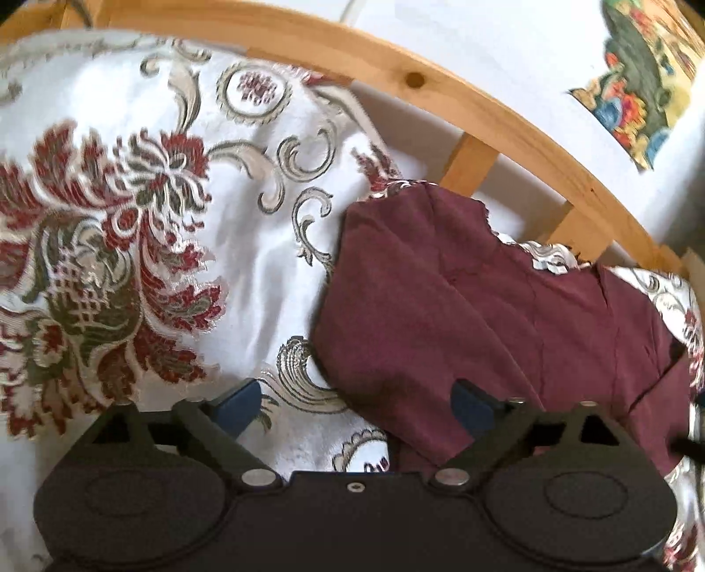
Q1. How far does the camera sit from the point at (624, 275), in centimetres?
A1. about 36.5 cm

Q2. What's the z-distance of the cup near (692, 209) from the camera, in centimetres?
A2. cup not found

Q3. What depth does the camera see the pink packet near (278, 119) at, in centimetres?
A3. not in view

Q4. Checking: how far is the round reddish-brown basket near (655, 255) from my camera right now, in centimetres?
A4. round reddish-brown basket not visible

